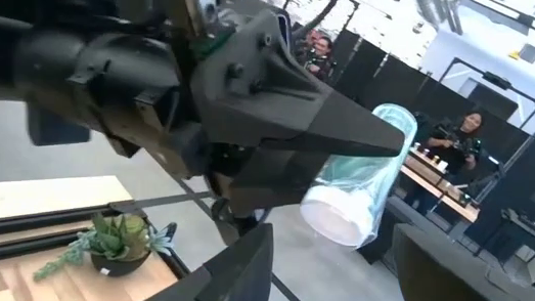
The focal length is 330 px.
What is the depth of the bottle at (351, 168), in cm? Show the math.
Physical size ~ 2.8 cm
Edges: (328, 159), (392, 184)
Apparent size = sqrt((392 - 328)**2 + (184 - 159)**2) = 69 px
Distance from the camera = focal length * physical size / apparent size = 330 * 2.8 / 69 = 13.4 cm
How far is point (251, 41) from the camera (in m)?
0.134
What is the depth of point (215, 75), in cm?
12.3
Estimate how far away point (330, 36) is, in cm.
401.5
